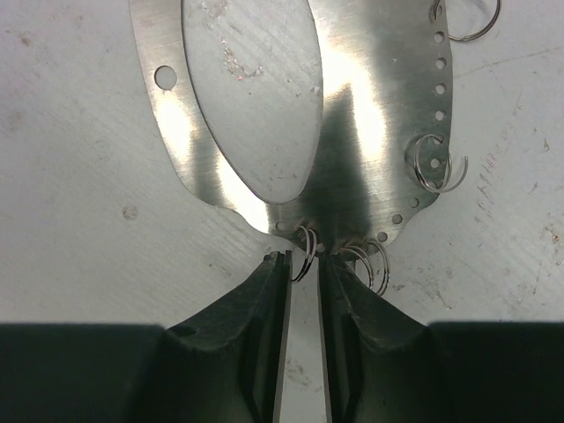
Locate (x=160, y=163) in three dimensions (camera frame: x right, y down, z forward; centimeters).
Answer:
(-5.0, -2.0, 16.2)

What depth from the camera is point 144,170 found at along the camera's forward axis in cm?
16.4

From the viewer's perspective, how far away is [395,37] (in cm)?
14.4

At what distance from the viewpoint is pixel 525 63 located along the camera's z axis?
0.142m

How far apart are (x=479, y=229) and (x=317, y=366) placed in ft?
0.315

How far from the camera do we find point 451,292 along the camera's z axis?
0.165m

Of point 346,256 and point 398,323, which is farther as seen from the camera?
point 346,256

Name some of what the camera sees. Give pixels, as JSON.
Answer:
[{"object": "silvery metal keyring", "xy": [381, 106]}]

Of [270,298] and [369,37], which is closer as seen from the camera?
[270,298]

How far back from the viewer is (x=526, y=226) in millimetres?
156

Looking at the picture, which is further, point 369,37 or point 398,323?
point 369,37

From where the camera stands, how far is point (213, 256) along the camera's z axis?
0.557ft

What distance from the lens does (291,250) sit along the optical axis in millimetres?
165

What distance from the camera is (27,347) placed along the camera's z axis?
3.4 cm

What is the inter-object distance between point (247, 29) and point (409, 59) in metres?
0.064

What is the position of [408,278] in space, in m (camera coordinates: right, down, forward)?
(0.056, 0.030, 0.165)

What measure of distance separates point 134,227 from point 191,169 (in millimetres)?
37

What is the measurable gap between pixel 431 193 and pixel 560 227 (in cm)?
5.9
